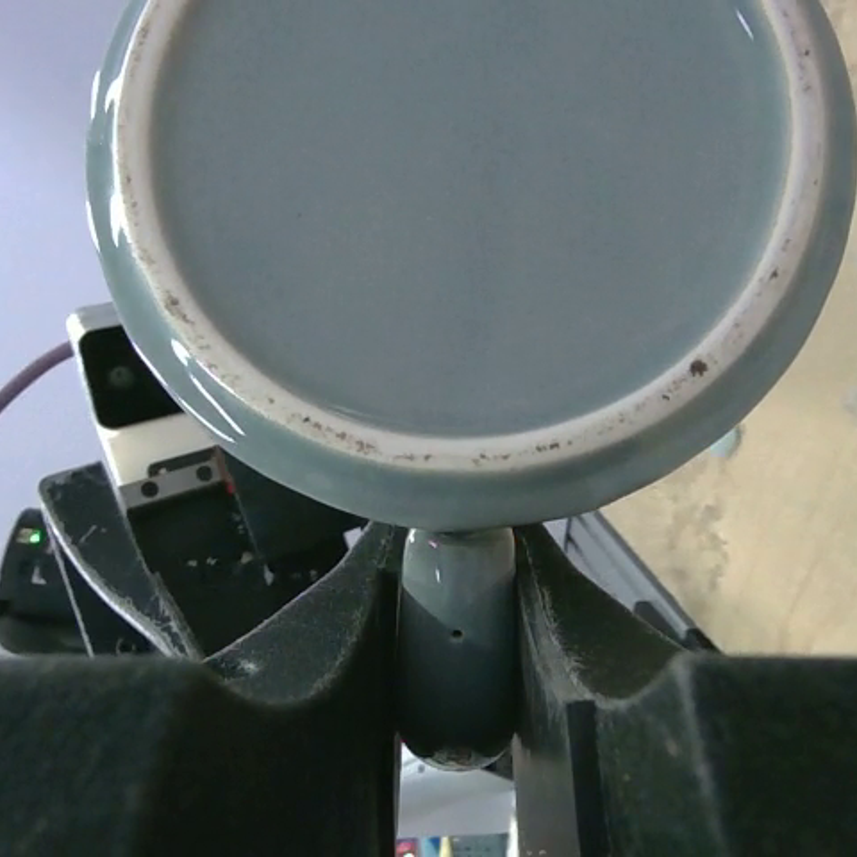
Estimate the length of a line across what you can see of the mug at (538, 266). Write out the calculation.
Actual size ≈ 9.3 cm
Edge pixels: (102, 266), (838, 266)
Size in the image = 838 - 102 = 736 px
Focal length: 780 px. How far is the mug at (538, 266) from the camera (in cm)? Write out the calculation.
Depth = focal length × actual size / size in the image = 780 × 9.3 / 736 = 9.9 cm
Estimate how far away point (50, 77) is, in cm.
60.1
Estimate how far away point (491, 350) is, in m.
0.10
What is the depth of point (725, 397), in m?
0.10
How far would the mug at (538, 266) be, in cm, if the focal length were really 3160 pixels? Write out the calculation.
Depth = focal length × actual size / size in the image = 3160 × 9.3 / 736 = 39.9 cm
